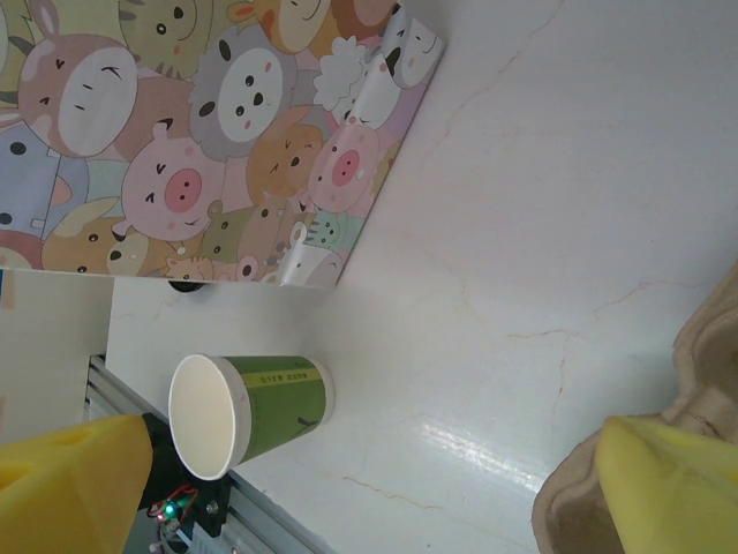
Which of the brown pulp cup carrier at (706,369) and the gift bag at (209,139) is at the front, depth-wise? brown pulp cup carrier
Which of the surface at (570,74) and the surface at (46,259) is at the front, depth-wise? surface at (46,259)
Which of the surface at (352,380) and the lidless green cup at (271,398) is at the front, depth-wise? lidless green cup at (271,398)
Which of the surface at (80,62) and the surface at (601,271) is at the front, depth-wise? surface at (80,62)
Which of the surface at (441,321) and the surface at (560,406) is at the front, depth-wise? surface at (560,406)
